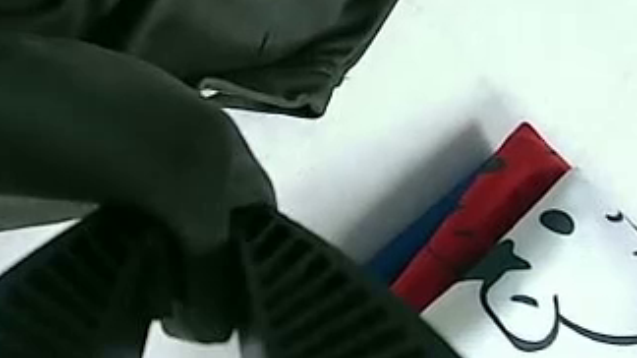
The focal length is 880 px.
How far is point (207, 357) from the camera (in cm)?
30.9
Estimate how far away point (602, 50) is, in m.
0.364
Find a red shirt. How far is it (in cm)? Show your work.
Pixel: (496, 205)
Edge pixels: (456, 202), (496, 243)
Apparent size = √((496 - 456)² + (243 - 202)²) = 57 px
Actual size ≈ 2.0 cm
Depth = focal length × actual size / apparent size = 880 × 2.0 / 57 = 30.9 cm
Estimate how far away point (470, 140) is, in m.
0.343
